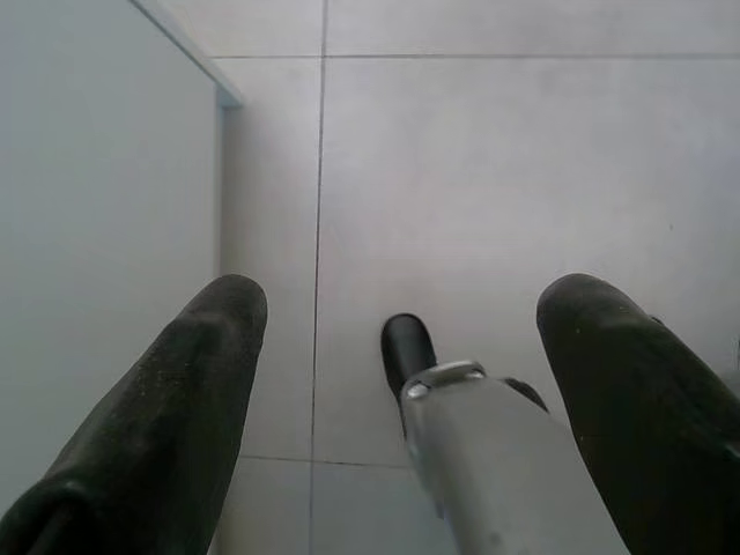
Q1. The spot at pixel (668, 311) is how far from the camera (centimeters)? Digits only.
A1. 63.0

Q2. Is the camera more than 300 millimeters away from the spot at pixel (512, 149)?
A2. Yes.

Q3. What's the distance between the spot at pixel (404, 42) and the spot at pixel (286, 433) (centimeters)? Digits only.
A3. 55.8

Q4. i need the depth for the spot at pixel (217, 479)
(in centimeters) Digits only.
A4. 7.2

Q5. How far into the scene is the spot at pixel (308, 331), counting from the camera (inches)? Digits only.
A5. 25.6

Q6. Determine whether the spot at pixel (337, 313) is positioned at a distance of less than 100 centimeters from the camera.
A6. Yes.

